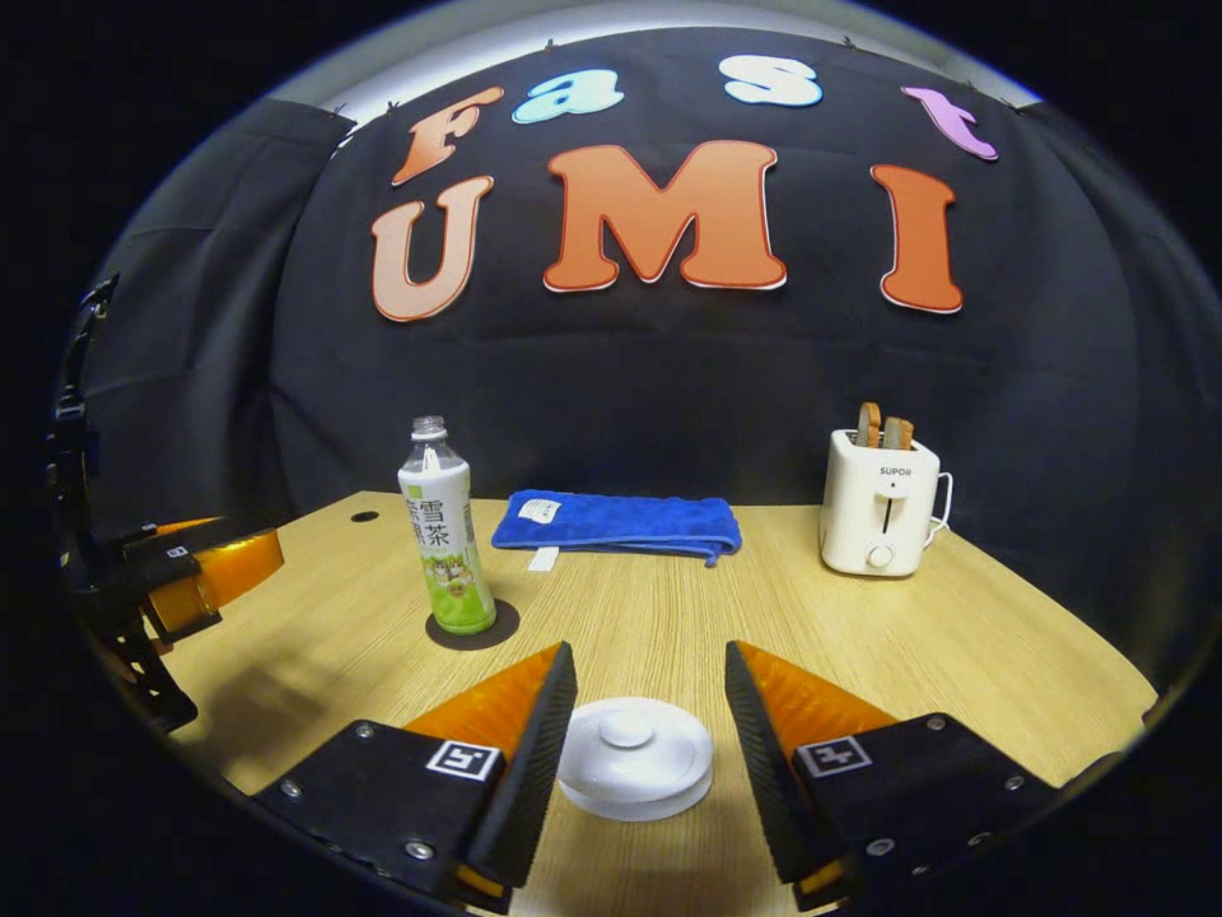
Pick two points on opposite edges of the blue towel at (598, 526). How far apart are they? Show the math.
Physical size ≈ 36.6 cm
Endpoints: (500, 522), (740, 533)
Apparent size = sqrt((740 - 500)^2 + (533 - 522)^2) = 240 px
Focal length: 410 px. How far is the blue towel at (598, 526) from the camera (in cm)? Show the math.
Distance = focal length * physical size / apparent size = 410 * 36.6 / 240 = 62.5 cm
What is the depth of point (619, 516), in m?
0.611
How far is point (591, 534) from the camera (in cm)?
56.9
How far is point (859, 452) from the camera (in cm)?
42.4
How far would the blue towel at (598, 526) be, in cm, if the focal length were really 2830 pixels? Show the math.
Distance = focal length * physical size / apparent size = 2830 * 36.6 / 240 = 431.6 cm
